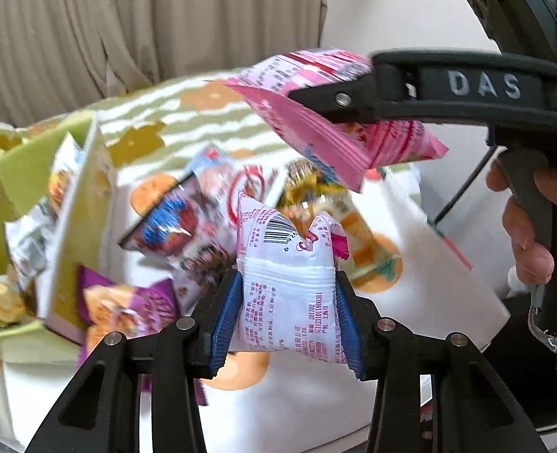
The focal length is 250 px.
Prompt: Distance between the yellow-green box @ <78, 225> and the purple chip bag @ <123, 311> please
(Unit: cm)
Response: About 10.2 cm.

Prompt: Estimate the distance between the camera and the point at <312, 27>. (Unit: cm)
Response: About 102.7 cm.

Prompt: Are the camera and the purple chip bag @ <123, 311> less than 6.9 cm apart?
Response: No.

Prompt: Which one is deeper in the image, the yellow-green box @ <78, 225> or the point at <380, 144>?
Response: The yellow-green box @ <78, 225>.

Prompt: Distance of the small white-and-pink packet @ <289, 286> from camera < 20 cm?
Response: Yes.

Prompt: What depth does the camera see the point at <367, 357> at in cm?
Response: About 6.4 cm.

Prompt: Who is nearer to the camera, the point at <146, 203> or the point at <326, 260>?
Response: The point at <326, 260>.

